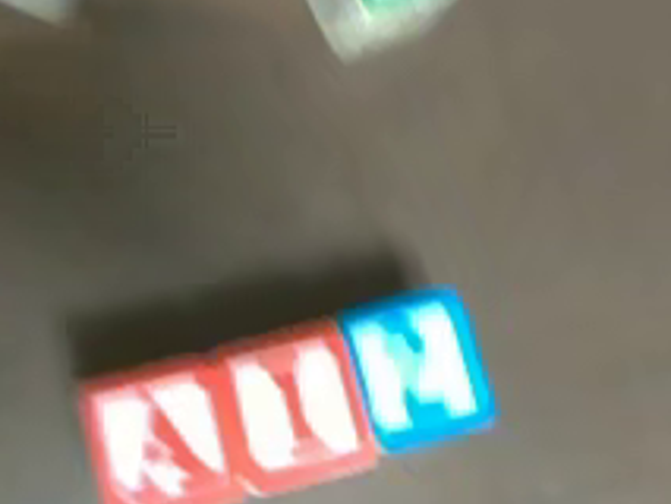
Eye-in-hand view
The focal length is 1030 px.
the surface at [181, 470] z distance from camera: 21.9 centimetres
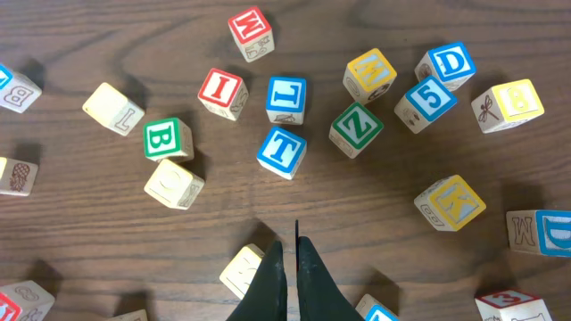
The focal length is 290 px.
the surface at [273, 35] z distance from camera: 28.3 centimetres
